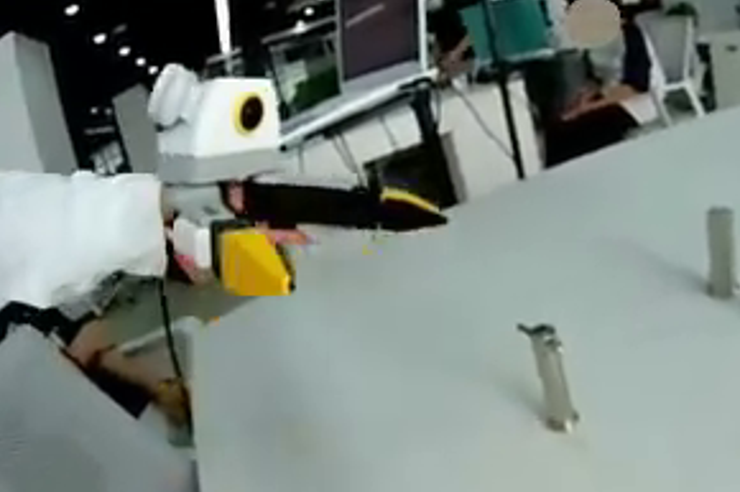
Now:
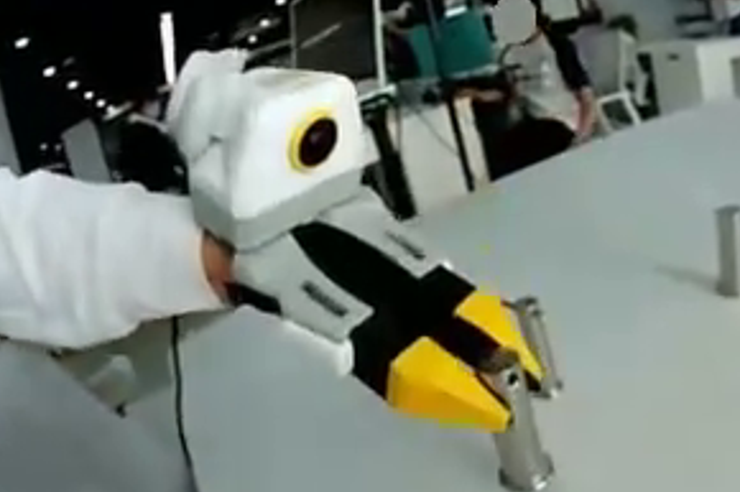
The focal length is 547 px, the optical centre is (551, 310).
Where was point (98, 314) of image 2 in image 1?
moved
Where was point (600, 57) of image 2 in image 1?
[665, 44]
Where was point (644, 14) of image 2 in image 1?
[705, 3]
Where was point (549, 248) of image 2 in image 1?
[583, 252]
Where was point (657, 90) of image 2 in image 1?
[714, 82]
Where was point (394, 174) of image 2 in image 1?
[440, 156]
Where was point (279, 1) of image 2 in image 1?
out of view
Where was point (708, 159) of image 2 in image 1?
out of view
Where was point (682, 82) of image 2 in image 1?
out of view
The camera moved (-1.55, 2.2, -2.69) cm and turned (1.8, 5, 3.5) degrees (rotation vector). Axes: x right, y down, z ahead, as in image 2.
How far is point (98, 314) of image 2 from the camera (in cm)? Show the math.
In image 1: it moved, so can't triangulate
Depth ~ 21.7 cm
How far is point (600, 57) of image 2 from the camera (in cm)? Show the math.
In image 1: (665, 44)
Lens distortion: too large to triangulate
Depth ~ 263.0 cm
